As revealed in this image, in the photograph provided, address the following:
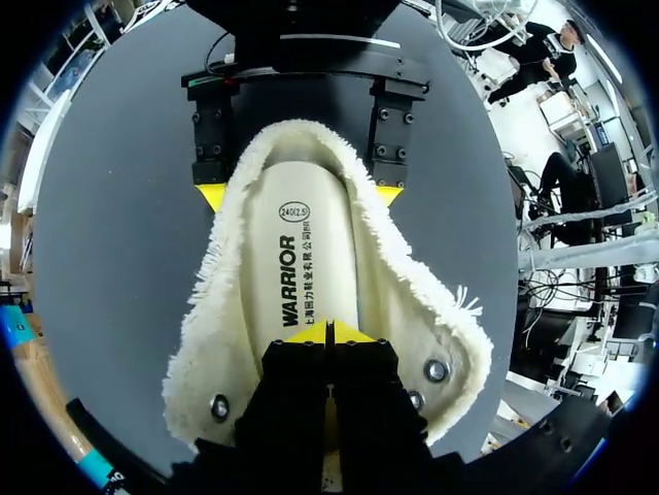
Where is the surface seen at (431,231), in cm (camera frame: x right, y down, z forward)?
(7.9, -0.8, 15.8)

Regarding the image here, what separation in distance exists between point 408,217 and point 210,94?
154 millimetres

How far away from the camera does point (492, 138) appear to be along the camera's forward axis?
0.622 feet

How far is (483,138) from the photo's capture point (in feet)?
0.61

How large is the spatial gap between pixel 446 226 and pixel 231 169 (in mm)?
164

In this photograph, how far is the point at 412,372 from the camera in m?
0.07

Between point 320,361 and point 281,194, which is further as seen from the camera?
point 281,194

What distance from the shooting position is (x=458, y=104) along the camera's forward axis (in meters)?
0.18

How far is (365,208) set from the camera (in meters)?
0.10

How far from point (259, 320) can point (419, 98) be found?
0.14 metres

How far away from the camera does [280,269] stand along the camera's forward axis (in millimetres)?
107

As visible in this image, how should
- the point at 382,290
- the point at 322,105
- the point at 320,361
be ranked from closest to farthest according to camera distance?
the point at 320,361
the point at 382,290
the point at 322,105

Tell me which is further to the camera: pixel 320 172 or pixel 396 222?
pixel 396 222

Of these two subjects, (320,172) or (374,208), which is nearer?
(374,208)

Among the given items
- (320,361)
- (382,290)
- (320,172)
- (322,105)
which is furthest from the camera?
(322,105)

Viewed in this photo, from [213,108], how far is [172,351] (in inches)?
6.51

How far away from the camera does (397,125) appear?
0.10 meters

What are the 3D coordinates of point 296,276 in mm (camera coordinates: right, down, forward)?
(-18, 17, 108)

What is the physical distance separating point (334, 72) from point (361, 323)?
0.13 metres

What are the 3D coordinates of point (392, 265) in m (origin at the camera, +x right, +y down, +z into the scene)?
(0.026, 0.010, 0.088)

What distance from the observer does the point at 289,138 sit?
10.8 centimetres

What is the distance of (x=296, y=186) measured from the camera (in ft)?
0.38

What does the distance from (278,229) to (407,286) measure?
6.9 centimetres
